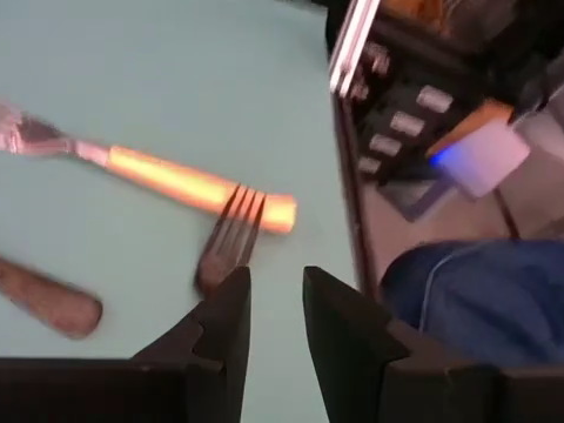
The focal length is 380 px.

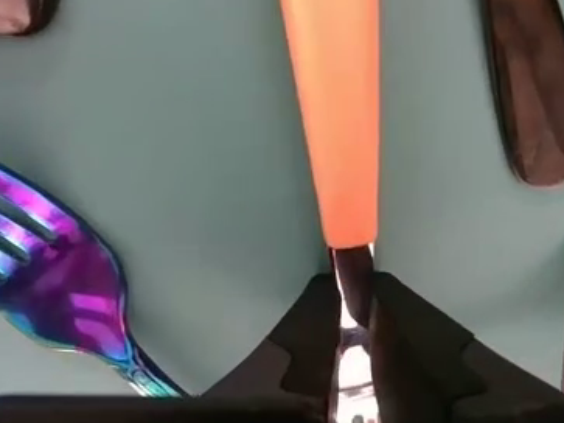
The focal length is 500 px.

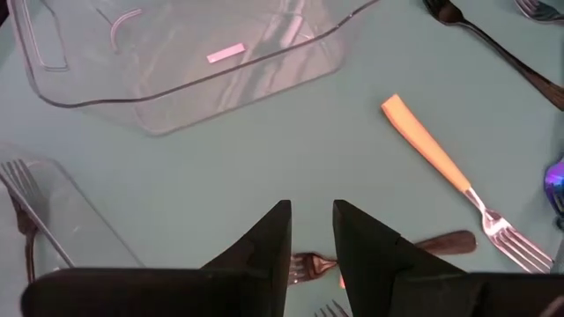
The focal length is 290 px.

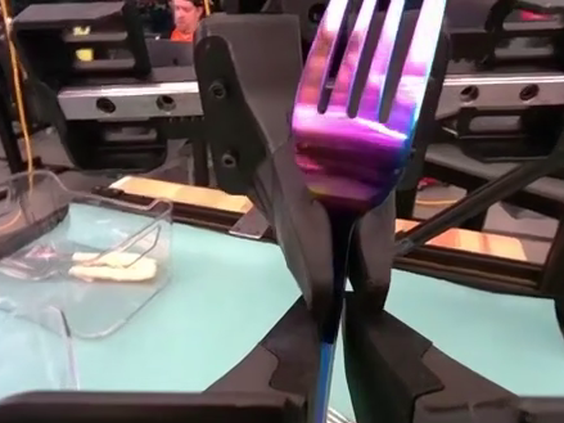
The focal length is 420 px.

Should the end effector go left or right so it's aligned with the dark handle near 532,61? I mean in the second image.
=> Right.
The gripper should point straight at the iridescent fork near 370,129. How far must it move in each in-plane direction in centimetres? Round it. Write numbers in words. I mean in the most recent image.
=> Right one centimetre, up five centimetres.
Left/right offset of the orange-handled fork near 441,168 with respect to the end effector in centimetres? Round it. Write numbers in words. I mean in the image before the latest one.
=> Right thirteen centimetres.
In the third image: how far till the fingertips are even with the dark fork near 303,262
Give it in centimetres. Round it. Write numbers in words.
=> Eleven centimetres.
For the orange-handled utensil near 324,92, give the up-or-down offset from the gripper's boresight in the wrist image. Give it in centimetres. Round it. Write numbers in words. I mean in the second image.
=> Up five centimetres.
